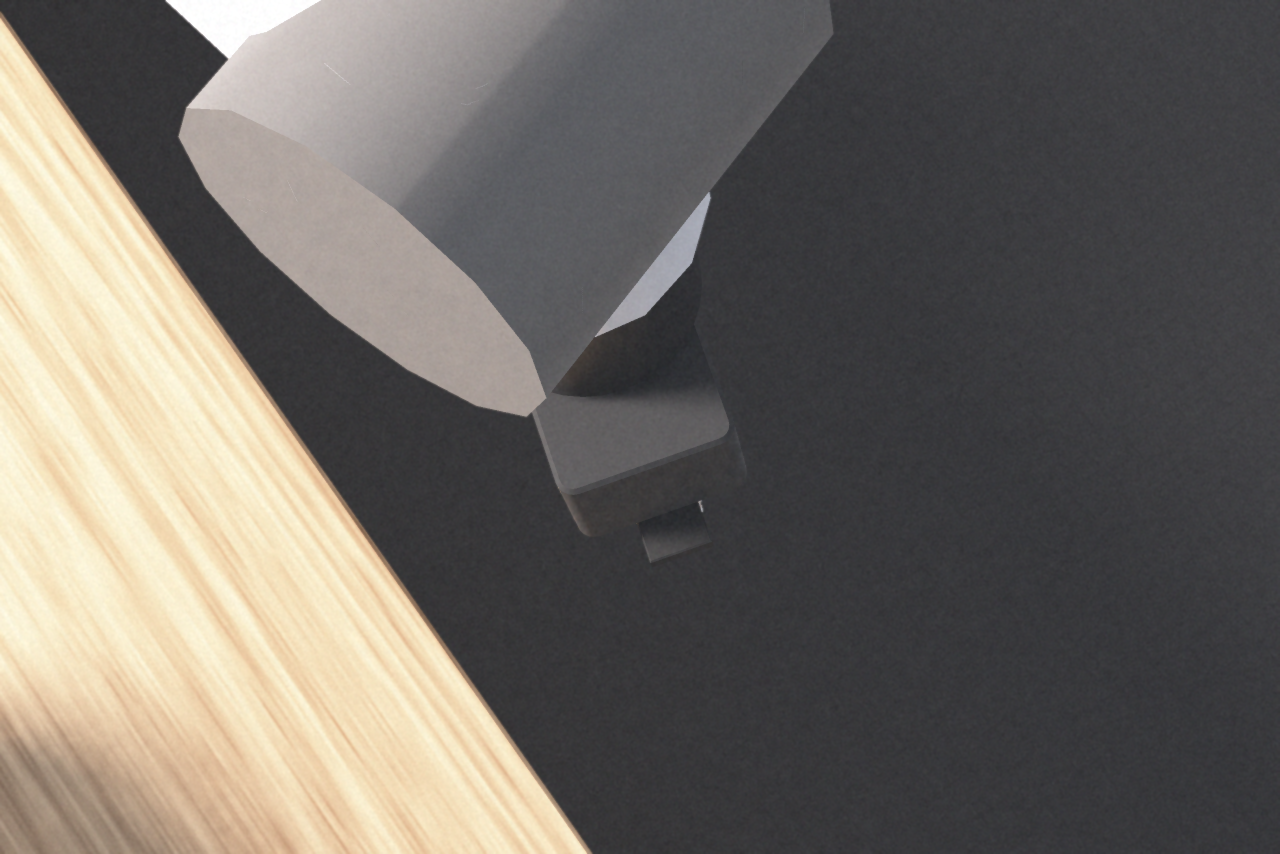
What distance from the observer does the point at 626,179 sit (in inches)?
24.35

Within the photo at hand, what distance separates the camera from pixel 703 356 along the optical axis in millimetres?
779

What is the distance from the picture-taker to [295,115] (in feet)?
1.968

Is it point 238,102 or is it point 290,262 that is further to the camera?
point 290,262

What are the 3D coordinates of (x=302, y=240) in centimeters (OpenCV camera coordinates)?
(-7.7, -4.3, 65.3)

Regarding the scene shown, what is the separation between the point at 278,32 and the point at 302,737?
1.902ft

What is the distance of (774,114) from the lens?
2.047 meters

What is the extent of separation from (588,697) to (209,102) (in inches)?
51.80

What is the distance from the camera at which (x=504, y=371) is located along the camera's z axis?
637 millimetres

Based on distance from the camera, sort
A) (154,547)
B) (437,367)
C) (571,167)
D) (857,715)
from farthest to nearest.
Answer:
1. (857,715)
2. (154,547)
3. (437,367)
4. (571,167)

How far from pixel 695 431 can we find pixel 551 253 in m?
0.171

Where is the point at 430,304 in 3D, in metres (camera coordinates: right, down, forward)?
(-0.046, -0.027, 0.631)

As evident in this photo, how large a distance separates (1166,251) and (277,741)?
1050 millimetres

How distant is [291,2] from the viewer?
0.621m

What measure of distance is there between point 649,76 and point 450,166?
5.1 cm

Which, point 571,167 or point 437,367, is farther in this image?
point 437,367

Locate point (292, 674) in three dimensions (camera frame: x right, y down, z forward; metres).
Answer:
(-0.142, 0.101, 1.165)

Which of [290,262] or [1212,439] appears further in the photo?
[1212,439]

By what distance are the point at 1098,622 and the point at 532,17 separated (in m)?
1.398

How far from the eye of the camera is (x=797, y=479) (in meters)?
1.964

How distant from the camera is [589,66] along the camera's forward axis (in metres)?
0.609

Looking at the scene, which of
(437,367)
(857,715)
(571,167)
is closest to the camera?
(571,167)

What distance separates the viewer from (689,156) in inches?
24.84
